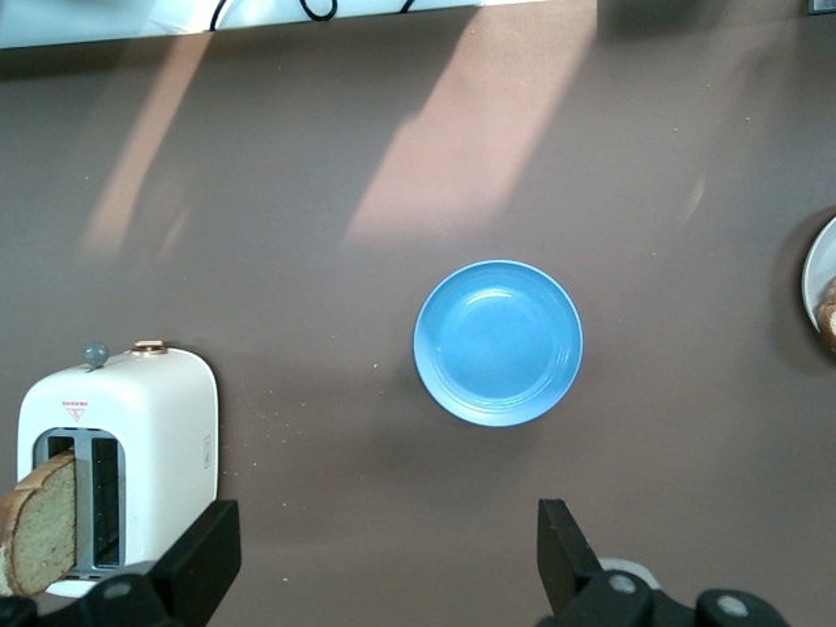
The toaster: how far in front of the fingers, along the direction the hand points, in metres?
0.304
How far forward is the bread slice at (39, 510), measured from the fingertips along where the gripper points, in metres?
0.262
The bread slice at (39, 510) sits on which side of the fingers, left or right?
left
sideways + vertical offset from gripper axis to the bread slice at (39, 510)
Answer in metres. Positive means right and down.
(-0.324, 0.128)
